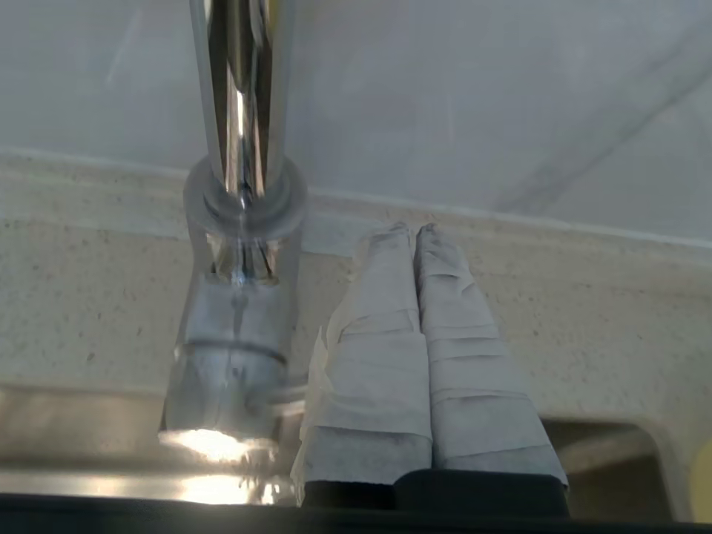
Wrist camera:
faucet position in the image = (242, 222)
